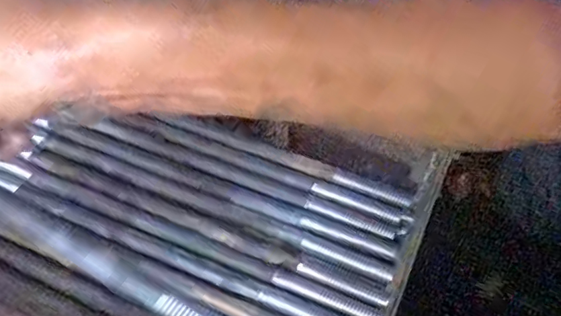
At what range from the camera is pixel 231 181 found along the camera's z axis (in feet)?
1.097

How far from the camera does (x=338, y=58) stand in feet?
0.738

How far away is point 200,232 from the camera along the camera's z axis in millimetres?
317

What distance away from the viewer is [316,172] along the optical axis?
0.332 meters

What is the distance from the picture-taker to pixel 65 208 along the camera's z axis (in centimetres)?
33.1

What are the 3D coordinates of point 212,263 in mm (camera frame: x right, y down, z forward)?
(-40, 63, 306)

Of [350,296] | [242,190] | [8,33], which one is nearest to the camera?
[8,33]

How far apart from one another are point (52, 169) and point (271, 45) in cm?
20.1

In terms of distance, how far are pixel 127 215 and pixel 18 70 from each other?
150mm

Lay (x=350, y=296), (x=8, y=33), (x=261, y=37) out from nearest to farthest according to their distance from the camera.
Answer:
(x=8, y=33)
(x=261, y=37)
(x=350, y=296)

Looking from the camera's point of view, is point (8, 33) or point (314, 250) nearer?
point (8, 33)

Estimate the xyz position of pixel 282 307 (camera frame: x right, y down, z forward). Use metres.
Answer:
(0.002, 0.086, 0.291)

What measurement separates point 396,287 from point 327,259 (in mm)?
44

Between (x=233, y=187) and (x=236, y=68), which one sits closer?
(x=236, y=68)

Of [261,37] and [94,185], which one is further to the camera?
[94,185]

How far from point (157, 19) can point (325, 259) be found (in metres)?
0.170

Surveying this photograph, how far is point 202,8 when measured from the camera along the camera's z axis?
21.1cm

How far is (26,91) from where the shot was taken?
0.198m

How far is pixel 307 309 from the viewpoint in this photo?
290 mm

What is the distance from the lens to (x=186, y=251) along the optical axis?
31.2 centimetres

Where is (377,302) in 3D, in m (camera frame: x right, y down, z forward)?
(0.056, 0.084, 0.290)

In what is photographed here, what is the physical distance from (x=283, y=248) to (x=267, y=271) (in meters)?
0.017
